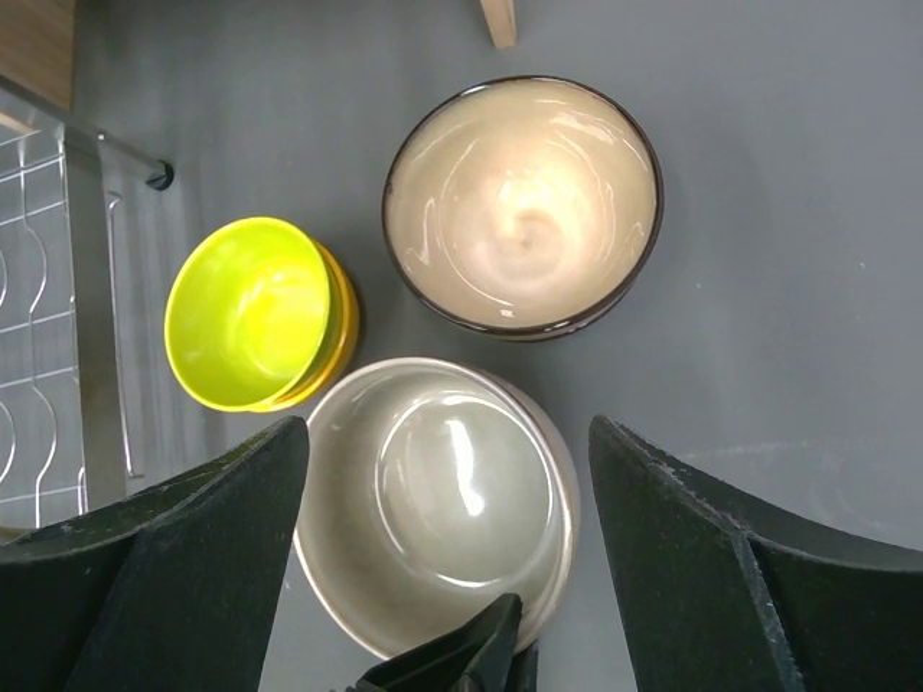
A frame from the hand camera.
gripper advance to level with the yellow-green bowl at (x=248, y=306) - 0.183 metres.
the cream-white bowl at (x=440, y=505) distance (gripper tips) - 0.174 metres.
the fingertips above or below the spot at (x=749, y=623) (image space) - Above.
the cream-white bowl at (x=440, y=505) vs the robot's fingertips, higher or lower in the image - Lower.
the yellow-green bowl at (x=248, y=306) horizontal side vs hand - Left.
